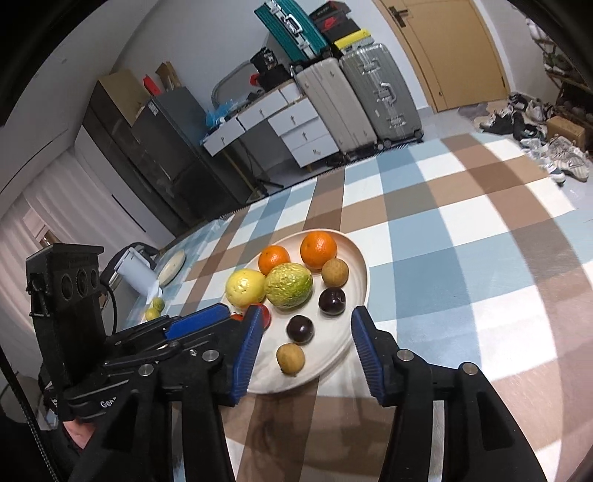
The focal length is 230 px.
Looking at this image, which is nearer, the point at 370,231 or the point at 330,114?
the point at 370,231

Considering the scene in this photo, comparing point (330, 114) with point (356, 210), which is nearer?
point (356, 210)

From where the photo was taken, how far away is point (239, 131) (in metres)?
1.514

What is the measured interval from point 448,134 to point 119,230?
393.9cm

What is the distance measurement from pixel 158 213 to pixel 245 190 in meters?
1.366

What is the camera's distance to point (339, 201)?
1.149 feet

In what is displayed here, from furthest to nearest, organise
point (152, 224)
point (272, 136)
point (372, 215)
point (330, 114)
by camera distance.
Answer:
point (152, 224) > point (272, 136) > point (330, 114) > point (372, 215)

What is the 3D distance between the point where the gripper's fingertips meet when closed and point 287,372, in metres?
0.083

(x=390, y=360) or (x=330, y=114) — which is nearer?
(x=390, y=360)

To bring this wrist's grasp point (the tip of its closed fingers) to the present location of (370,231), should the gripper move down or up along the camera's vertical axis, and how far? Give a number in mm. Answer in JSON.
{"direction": "up", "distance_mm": 67}

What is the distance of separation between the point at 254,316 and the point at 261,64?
1.759m

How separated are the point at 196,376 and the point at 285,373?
0.461 feet

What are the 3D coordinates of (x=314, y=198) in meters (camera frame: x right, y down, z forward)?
(0.014, -0.105, 0.402)

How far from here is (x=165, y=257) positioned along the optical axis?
3.800 ft

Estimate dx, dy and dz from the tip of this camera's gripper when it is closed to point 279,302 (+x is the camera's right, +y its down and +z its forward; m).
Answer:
(-0.028, 0.009, 0.090)

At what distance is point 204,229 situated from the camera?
3.321ft

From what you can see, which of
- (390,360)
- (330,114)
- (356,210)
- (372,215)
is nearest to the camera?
(390,360)

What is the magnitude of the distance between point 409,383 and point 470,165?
0.314 metres

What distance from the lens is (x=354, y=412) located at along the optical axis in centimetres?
13.8

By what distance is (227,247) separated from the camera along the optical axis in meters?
0.467

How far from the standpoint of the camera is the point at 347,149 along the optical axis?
5.015 ft

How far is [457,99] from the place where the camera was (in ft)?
4.367

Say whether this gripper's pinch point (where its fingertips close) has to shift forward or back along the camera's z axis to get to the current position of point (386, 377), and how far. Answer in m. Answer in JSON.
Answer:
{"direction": "back", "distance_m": 0.060}

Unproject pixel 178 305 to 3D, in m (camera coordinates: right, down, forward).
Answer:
(-0.274, 0.103, 0.420)

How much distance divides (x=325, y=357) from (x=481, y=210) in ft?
0.726

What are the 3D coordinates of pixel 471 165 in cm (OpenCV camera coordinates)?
(23.1, -12.7, 23.8)

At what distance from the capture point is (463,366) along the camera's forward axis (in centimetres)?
6.5
